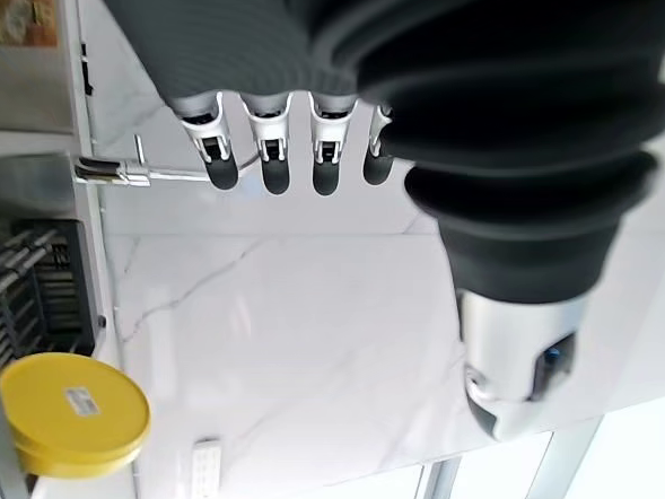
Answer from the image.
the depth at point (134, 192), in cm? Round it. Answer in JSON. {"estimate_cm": 65}
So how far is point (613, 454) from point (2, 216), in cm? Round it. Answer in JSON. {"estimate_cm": 243}
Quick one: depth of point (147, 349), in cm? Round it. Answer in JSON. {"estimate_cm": 74}
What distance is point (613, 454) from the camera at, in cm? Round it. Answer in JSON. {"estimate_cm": 167}
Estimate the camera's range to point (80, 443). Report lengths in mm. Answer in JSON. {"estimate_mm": 353}
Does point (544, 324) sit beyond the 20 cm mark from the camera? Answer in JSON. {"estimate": false}
